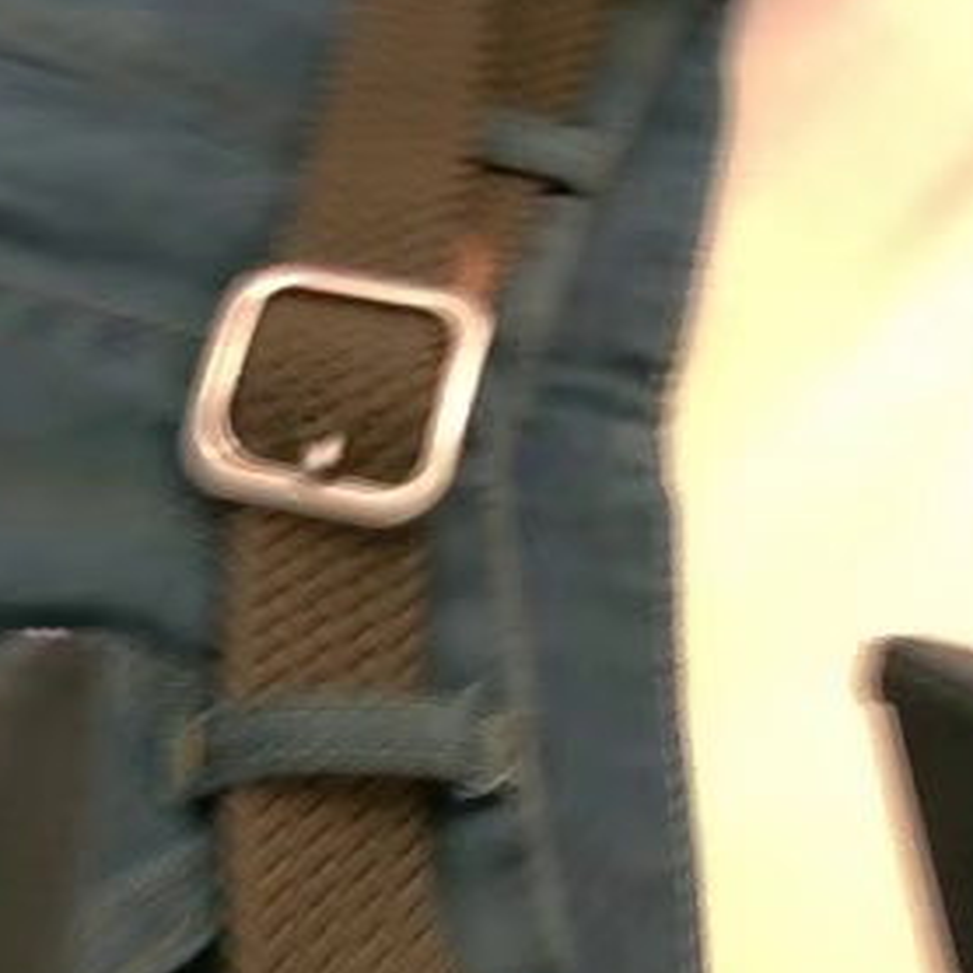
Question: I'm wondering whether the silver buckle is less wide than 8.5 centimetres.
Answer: Yes

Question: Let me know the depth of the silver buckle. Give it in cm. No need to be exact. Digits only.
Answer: 20

